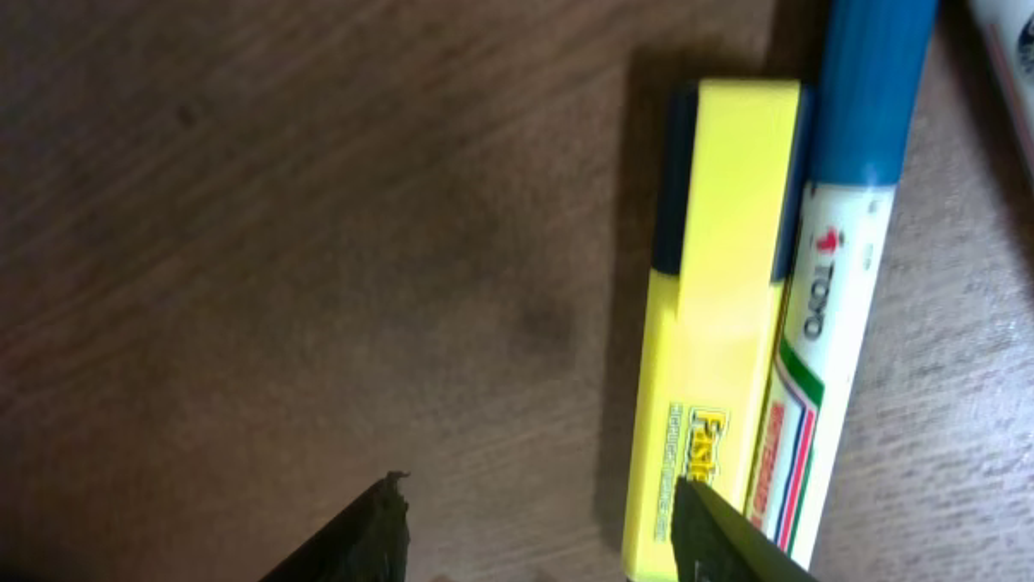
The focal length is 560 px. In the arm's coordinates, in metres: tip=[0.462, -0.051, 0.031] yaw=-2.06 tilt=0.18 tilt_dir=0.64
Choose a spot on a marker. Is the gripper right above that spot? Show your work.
Marker: at (880, 24)
Spot straight below the gripper: (570, 397)
Error right in the image ≈ 0.049 m
Error up in the image ≈ 0.077 m
Image right, in the arm's axes = (cos(yaw), sin(yaw)) = (cos(-2.06), sin(-2.06)) = (-0.470, -0.883)
Image up, in the arm's axes = (-sin(yaw), cos(yaw)) = (0.883, -0.470)
Move = error right × image right + error up × image up = 0.049 × (-0.470, -0.883) + 0.077 × (0.883, -0.470) = (0.045, -0.079) m
New position = tip + move = (0.462, -0.051) + (0.045, -0.079) = (0.507, -0.130) m
Length of the move = √(0.045² + (-0.079)²) = 0.091 m
Lined up (within 0.02 m)? 0.091 ≥ 0.02, so no
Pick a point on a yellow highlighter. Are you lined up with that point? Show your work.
Yellow highlighter: at (731, 182)
Spot straight below the gripper: (570, 397)
Error right in the image ≈ 0.028 m
Error up in the image ≈ 0.054 m
Image right, in the arm's axes = (cos(yaw), sin(yaw)) = (cos(-2.06), sin(-2.06)) = (-0.470, -0.883)
Image up, in the arm's axes = (-sin(yaw), cos(yaw)) = (0.883, -0.470)
Move = error right × image right + error up × image up = 0.028 × (-0.470, -0.883) + 0.054 × (0.883, -0.470) = (0.035, -0.050) m
New position = tip + move = (0.462, -0.051) + (0.035, -0.050) = (0.497, -0.101) m
Length of the move = √(0.035² + (-0.050)²) = 0.061 m
Lined up (within 0.02 m)? 0.061 ≥ 0.02, so no
